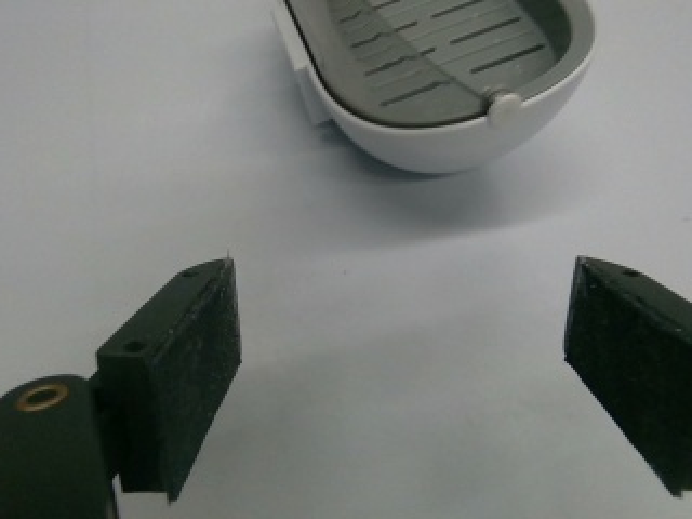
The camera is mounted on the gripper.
Operator: Where in the image do you see the pale grey table covering, and how far from the camera (in mm)?
Robot: [59, 163], 166mm
Operator: So how far away from us is point [44, 390] in this picture? No need to be exact.
Robot: about 62mm
Operator: Find the white oval plastic soap dish and give the pixel.
Robot: [444, 91]
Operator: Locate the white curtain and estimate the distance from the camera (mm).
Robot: I can't spot any white curtain.
